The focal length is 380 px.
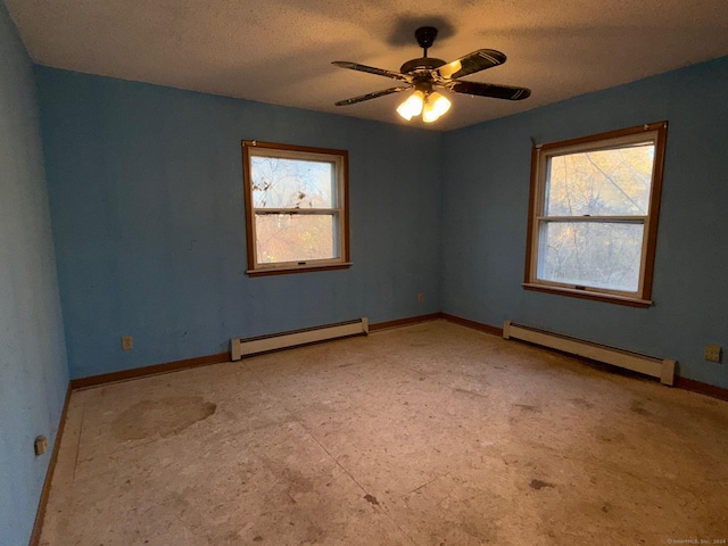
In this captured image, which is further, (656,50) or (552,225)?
(552,225)

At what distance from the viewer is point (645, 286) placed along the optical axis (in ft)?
10.3

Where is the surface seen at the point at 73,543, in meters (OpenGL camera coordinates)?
(-1.21, -1.12, -1.58)

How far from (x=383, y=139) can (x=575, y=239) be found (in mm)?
2293

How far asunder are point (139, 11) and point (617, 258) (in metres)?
3.90

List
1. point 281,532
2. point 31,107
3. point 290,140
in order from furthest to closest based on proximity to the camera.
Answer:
point 290,140
point 31,107
point 281,532

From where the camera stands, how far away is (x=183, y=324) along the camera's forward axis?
3389 mm

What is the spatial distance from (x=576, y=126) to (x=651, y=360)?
2134 mm

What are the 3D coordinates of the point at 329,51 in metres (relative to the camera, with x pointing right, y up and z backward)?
(-0.23, 1.45, -2.49)

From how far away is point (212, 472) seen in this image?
2.01 meters

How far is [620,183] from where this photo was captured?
330cm

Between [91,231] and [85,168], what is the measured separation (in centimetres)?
47

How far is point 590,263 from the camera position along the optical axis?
3568 millimetres

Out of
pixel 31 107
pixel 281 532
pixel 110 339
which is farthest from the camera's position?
pixel 110 339

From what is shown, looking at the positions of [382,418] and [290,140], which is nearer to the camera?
[382,418]

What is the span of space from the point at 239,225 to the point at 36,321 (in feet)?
5.87

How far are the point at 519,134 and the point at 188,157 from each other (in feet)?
10.7

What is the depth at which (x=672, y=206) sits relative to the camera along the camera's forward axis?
2947 mm

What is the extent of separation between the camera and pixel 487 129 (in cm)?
430

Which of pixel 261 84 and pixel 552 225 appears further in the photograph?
pixel 552 225

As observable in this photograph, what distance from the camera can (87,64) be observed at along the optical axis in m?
2.67

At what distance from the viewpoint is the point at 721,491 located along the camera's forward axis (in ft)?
6.01

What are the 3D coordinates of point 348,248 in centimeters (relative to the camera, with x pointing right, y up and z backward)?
(-17, 27, -424)
